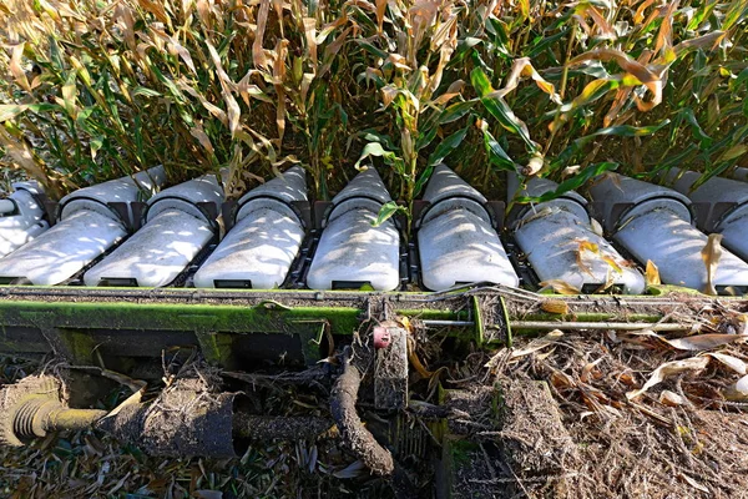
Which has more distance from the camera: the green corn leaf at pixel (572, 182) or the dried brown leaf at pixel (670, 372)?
green corn leaf

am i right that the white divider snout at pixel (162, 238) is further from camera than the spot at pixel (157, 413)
yes

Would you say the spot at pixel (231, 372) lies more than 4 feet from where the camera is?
yes

